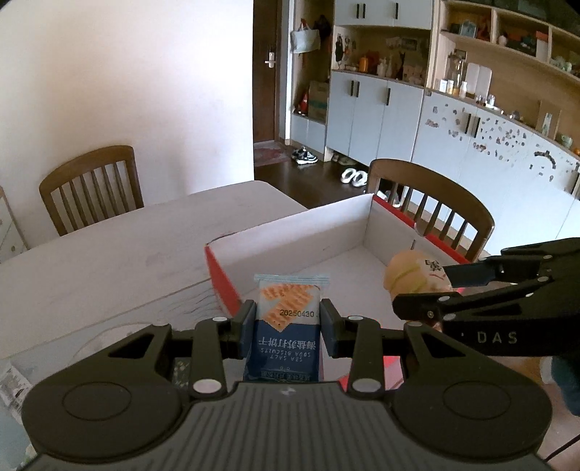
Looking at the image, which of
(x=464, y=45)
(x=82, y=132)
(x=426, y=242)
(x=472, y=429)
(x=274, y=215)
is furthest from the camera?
(x=464, y=45)

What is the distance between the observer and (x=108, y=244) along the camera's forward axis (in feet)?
1.52

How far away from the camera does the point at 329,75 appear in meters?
2.04

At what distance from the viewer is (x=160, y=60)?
726 mm

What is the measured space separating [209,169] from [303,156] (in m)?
1.73

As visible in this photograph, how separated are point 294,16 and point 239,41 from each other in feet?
5.93

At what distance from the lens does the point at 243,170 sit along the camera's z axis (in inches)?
42.99

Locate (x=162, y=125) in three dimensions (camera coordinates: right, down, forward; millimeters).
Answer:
(-478, -443, 887)

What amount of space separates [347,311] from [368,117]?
1.98 meters

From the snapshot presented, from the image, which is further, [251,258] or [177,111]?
[177,111]

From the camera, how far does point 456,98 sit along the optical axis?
1317mm

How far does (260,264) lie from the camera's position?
399mm

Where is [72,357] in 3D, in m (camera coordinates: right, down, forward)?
(-0.307, 0.165, 0.267)

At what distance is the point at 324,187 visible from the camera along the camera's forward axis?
2.27 m

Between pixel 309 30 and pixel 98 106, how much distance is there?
6.840 feet

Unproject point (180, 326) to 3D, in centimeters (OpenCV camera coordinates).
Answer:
(-14.8, 11.7, 33.8)

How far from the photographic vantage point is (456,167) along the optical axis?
153.0cm

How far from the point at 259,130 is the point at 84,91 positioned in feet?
7.72

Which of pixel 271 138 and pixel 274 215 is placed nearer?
pixel 274 215

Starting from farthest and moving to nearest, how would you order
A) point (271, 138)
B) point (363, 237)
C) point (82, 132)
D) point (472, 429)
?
point (271, 138)
point (82, 132)
point (363, 237)
point (472, 429)

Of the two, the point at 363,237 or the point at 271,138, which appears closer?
the point at 363,237

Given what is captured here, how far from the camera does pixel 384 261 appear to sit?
0.43 m

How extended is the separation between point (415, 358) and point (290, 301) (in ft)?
0.24
